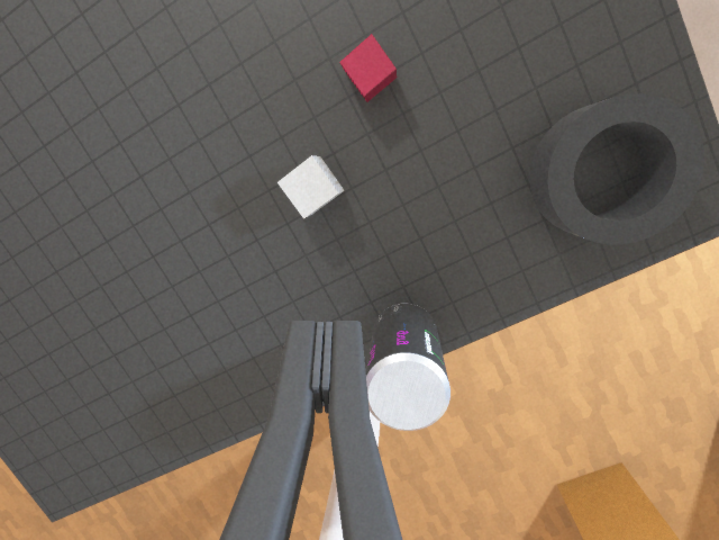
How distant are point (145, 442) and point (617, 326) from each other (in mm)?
1140

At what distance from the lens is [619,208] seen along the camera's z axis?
1.191ft

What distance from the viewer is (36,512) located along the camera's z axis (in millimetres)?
1480

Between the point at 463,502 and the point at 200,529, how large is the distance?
36.07 inches

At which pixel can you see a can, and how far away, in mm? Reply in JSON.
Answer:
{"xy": [407, 369], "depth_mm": 299}

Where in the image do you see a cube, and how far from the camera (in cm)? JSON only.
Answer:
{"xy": [310, 186], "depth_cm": 35.5}

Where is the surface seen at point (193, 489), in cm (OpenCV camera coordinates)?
(-56.6, 75.1, 138.3)

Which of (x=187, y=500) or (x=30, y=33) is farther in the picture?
(x=187, y=500)

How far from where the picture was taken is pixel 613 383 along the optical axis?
1141 millimetres

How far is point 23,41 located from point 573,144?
51.0 cm

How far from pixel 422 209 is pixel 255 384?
26.6 centimetres

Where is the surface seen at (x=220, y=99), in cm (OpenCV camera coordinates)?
(-13.1, -16.1, 38.3)

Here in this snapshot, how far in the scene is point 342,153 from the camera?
38.4cm

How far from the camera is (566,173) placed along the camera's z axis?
324 mm

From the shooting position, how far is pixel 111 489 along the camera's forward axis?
1.685 feet

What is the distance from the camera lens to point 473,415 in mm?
1209

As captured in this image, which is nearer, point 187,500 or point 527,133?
point 527,133

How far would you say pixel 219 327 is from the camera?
1.451 feet

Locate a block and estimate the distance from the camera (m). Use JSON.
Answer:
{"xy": [369, 68], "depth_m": 0.333}

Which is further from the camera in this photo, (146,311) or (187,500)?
(187,500)
